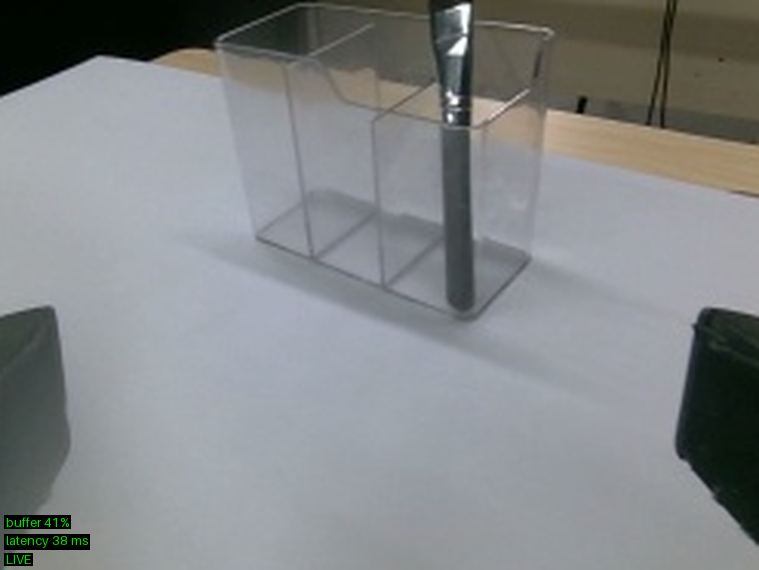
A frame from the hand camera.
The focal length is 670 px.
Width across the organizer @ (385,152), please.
132 mm.
